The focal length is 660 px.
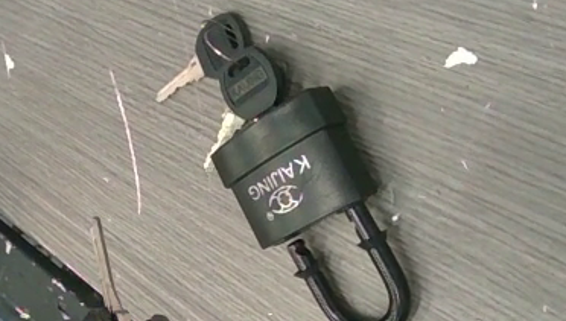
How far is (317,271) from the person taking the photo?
28.5 cm

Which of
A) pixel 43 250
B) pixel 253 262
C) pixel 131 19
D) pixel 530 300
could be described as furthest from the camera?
pixel 43 250

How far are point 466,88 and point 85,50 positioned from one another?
208mm

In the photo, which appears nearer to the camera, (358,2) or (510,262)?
(510,262)

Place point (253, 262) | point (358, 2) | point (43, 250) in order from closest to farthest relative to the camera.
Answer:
point (358, 2)
point (253, 262)
point (43, 250)

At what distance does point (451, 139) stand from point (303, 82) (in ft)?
0.22

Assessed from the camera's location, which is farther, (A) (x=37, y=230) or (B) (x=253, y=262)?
(A) (x=37, y=230)

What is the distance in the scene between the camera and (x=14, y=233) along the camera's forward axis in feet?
1.42

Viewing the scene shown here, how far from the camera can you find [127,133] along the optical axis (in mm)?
353

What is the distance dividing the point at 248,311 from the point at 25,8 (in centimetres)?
23.1

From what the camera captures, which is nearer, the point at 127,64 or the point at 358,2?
the point at 358,2

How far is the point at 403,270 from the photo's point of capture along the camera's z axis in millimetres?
273

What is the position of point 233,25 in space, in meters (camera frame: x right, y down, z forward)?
(-0.023, -0.058, 0.297)

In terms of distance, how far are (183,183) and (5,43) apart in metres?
0.17

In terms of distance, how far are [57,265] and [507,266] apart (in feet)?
0.92

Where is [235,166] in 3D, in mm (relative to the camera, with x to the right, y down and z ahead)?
(-21, 3, 280)

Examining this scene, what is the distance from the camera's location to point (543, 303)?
0.25 m

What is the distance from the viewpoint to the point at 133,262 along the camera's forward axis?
1.179 ft

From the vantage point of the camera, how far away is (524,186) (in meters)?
0.25

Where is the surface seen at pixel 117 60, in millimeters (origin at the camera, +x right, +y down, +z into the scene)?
(-88, -54, 352)

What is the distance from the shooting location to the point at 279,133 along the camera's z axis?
0.27 meters

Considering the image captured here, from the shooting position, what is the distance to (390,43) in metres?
0.27
